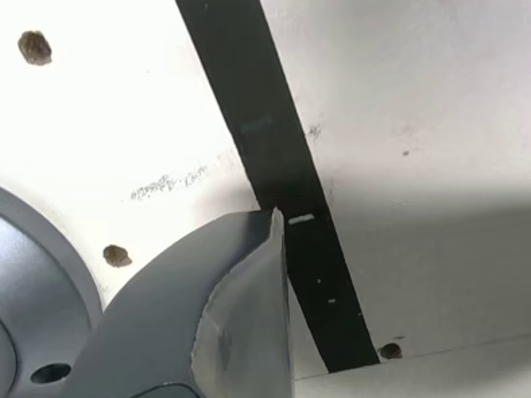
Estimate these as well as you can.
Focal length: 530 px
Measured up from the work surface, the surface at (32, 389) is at 0.020 metres.
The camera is 0.143 metres above the work surface.
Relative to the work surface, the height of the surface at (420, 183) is 0.000 metres.
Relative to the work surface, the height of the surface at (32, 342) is 0.020 metres.
